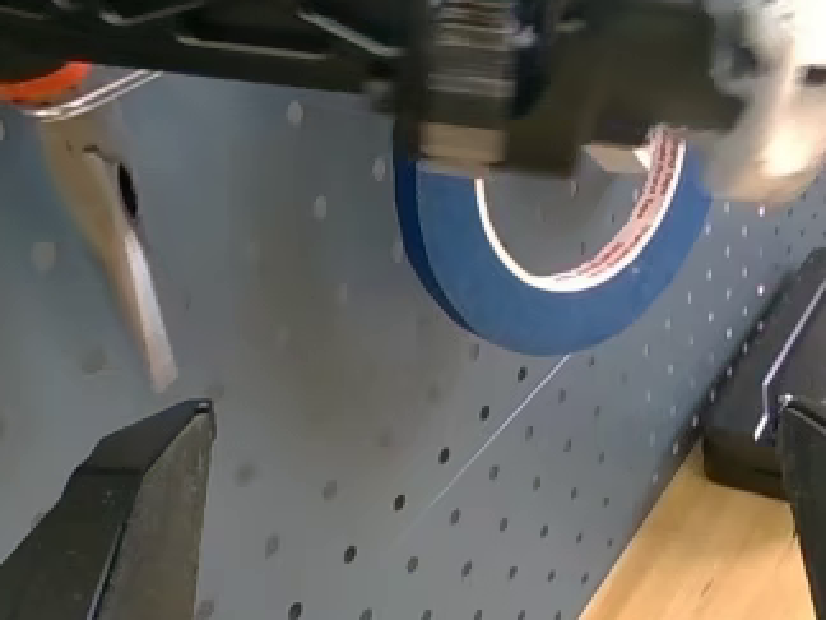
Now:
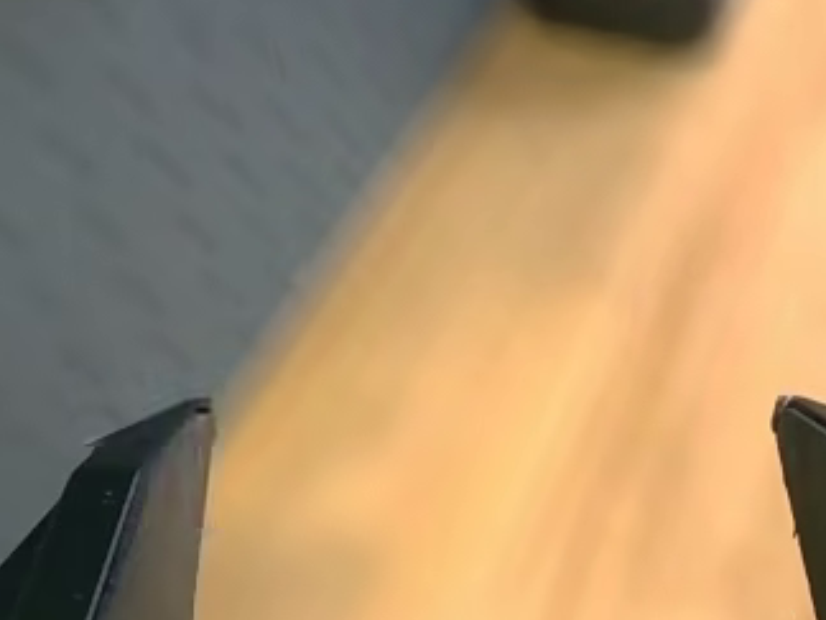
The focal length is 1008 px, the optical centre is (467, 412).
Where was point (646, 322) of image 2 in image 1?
out of view
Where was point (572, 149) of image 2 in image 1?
[741, 597]
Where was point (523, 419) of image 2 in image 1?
out of view
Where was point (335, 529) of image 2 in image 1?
out of view
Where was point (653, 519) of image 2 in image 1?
out of view
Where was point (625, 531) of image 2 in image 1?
out of view
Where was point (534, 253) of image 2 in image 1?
out of view
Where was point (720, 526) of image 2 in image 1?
out of view
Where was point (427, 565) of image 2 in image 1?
out of view
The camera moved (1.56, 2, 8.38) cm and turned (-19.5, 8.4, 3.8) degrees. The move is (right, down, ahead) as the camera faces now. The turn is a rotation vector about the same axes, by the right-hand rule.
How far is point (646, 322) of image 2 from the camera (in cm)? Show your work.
In image 1: out of view, so can't triangulate
Depth by eye ≈ 33.0 cm
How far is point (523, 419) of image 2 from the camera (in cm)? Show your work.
In image 1: out of view, so can't triangulate
Depth by eye ≈ 31.1 cm
